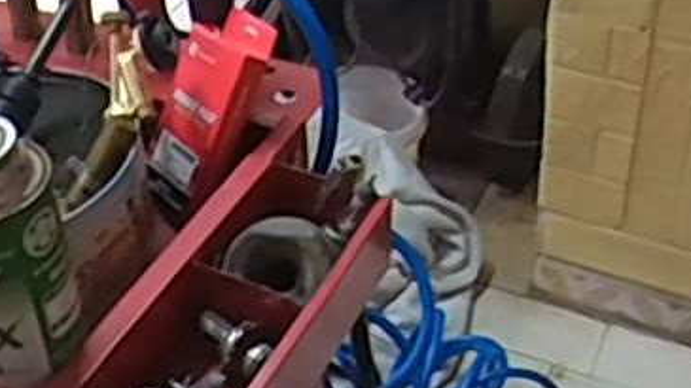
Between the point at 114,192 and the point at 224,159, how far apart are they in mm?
93

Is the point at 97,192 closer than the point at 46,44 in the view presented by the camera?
Yes

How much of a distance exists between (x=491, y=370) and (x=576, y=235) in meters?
0.301

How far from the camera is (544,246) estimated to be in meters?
1.598

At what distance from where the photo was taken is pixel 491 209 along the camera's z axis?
73.63 inches

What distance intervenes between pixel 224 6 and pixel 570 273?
3.270ft

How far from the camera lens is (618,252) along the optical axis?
60.87 inches

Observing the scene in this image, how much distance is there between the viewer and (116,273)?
640 mm

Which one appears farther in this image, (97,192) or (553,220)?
(553,220)

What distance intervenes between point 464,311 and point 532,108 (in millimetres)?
315

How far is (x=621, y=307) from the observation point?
159.4 centimetres

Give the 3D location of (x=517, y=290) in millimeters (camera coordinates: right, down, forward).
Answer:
(259, 145, 1675)

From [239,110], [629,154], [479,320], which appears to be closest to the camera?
[239,110]

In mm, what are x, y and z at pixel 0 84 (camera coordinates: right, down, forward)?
(-234, -74, 700)

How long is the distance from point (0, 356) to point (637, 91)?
3.395 ft

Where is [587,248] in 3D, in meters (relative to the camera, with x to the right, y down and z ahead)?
(0.341, 0.076, 1.568)

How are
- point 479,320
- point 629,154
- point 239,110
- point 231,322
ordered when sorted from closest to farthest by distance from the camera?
1. point 231,322
2. point 239,110
3. point 629,154
4. point 479,320

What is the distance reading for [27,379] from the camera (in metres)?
0.542

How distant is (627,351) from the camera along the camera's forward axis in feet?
5.131

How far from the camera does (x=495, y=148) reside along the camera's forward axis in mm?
1738

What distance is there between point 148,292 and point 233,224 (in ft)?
0.225

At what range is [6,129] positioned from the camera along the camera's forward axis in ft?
1.620

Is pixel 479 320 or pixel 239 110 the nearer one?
pixel 239 110
